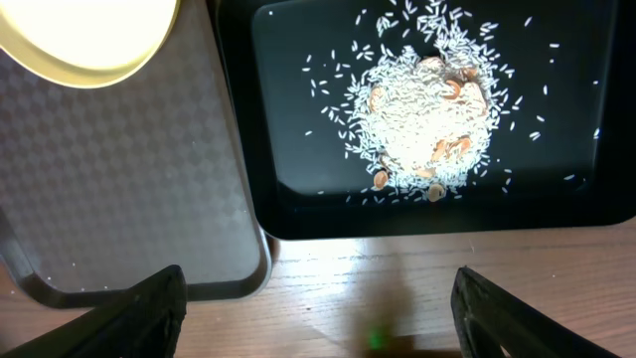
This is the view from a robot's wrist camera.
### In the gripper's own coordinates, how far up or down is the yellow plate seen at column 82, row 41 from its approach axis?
Up 6.4cm

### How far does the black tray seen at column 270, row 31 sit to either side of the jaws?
Left 3.5cm

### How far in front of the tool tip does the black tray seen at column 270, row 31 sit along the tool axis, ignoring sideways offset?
19.7cm

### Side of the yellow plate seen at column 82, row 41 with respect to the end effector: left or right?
Left

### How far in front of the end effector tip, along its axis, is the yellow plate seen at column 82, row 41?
21.8cm

